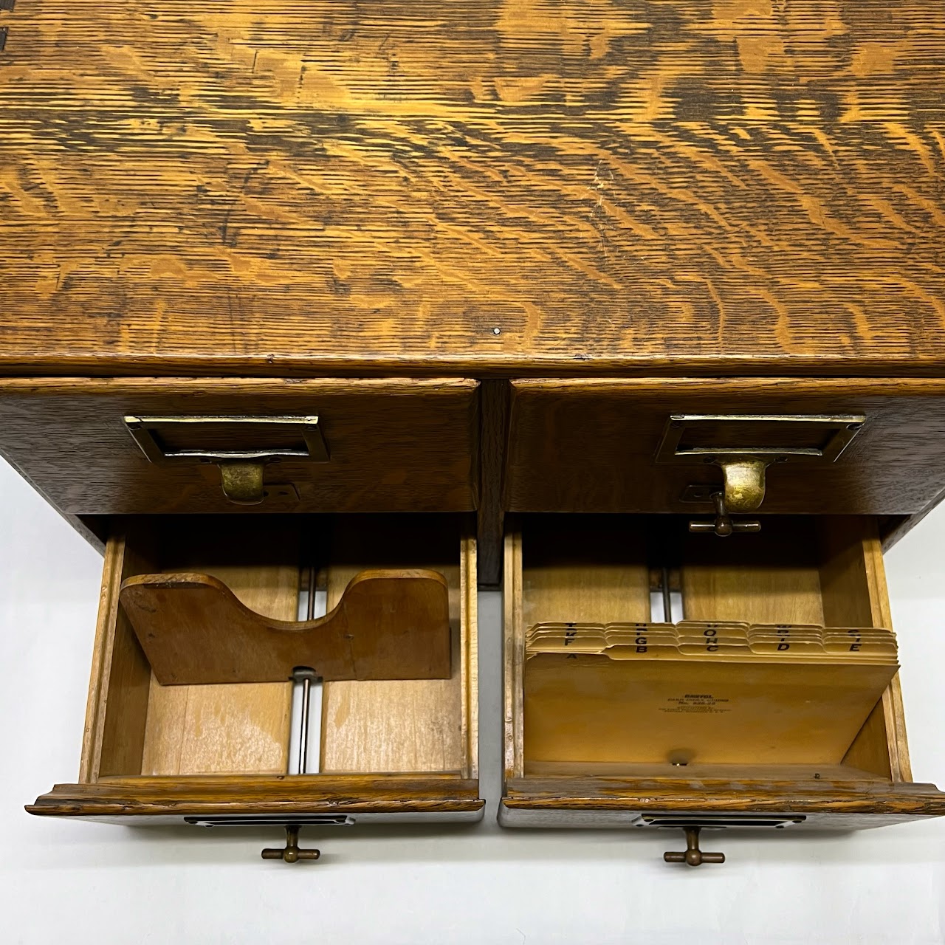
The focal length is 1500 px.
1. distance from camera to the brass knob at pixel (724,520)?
20.2 inches
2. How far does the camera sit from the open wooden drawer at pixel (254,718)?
23.9 inches
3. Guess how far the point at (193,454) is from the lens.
19.1 inches
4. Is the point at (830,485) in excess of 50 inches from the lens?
No
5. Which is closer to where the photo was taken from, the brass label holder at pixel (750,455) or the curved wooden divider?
The brass label holder
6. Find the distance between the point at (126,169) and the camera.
18.5 inches
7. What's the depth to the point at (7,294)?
17.9 inches
